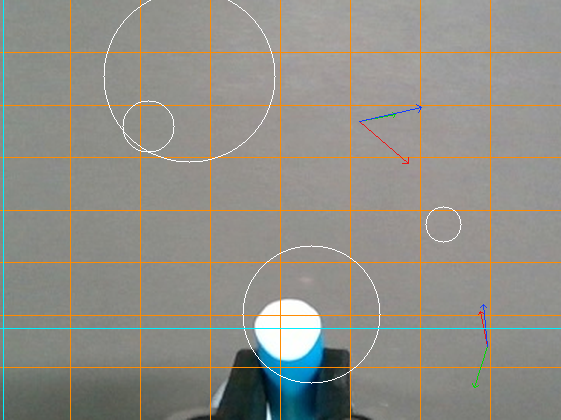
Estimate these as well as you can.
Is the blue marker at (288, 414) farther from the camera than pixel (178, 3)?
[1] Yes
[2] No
2
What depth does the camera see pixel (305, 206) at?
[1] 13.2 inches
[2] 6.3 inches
1
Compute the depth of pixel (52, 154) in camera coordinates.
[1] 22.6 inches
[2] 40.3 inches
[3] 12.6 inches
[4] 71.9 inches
3
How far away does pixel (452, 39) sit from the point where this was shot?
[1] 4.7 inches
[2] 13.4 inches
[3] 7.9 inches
2
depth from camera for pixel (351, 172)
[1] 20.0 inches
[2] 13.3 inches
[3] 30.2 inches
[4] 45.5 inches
2
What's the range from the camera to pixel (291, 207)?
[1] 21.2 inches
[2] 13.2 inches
2
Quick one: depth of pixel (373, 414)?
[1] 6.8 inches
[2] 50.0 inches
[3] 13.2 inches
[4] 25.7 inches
3
